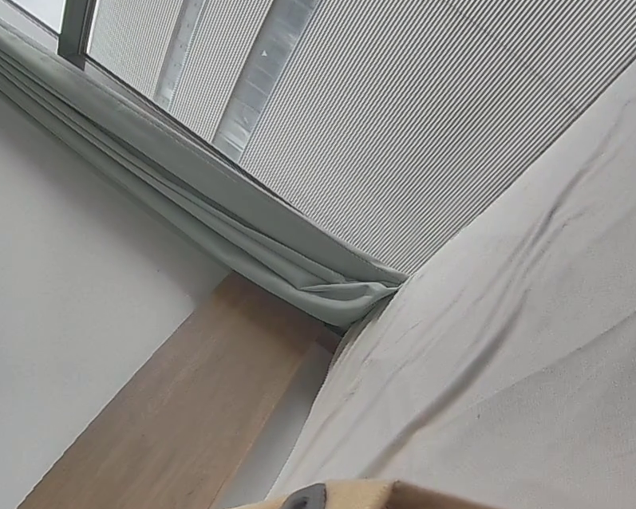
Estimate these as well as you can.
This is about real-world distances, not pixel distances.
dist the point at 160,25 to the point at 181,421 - 129.6 cm
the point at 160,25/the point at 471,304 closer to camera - the point at 471,304
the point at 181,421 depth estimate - 107.1 cm
